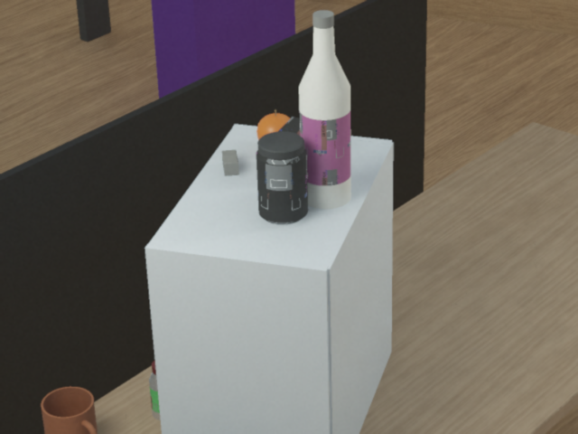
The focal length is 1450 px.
Q: Say the depth of the bottle located at (326, 120). Report lengths in cm. Roughly is fine. Format: JSON
A: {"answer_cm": 214}
Q: Which one is deeper in the image, the jar located at (282, 177) or pixel (2, 214)? Format: JSON
A: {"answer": "pixel (2, 214)"}
Q: Does the block located at (230, 163) lie beyond 400 centimeters of the camera? Format: JSON
A: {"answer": false}
Q: Depth estimate for pixel (147, 206), please. Report lengths in cm. Roughly is fine. Format: JSON
A: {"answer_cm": 294}
Q: Next, the distance between the bottle located at (326, 120) and the jar located at (282, 177). Report lengths in cm. Roughly is fine. Format: JSON
A: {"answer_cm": 11}
